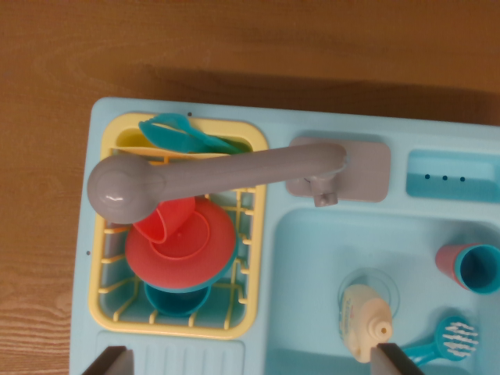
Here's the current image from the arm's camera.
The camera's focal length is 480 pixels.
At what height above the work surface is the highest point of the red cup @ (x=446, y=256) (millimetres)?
91
